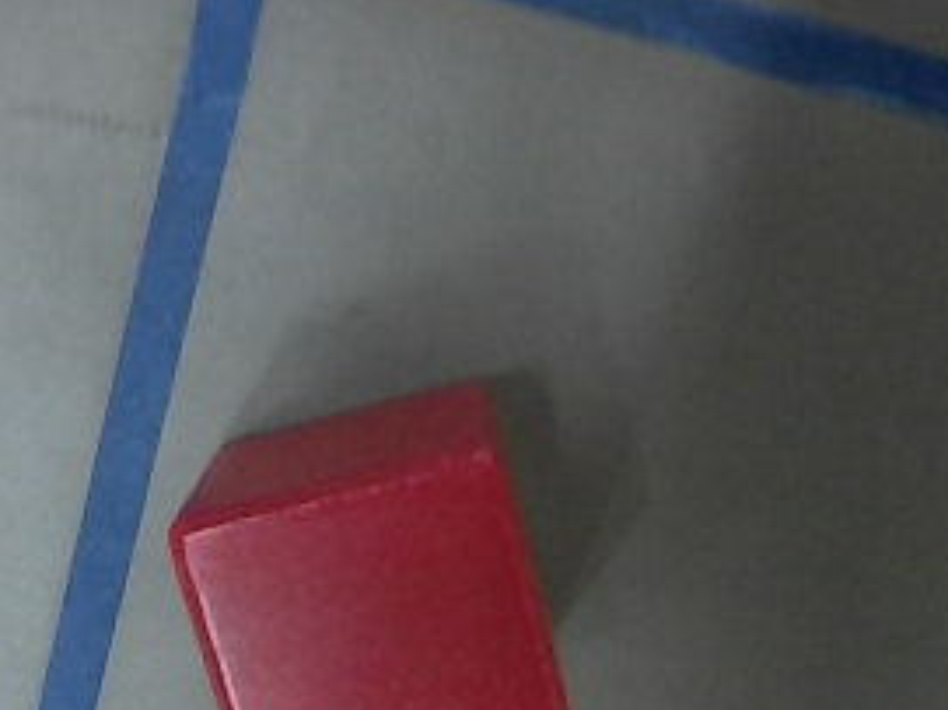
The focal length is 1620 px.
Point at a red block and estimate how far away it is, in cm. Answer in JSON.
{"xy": [351, 547], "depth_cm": 22.7}
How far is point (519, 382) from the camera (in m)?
0.27
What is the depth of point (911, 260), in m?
0.26
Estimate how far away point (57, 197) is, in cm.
26.3
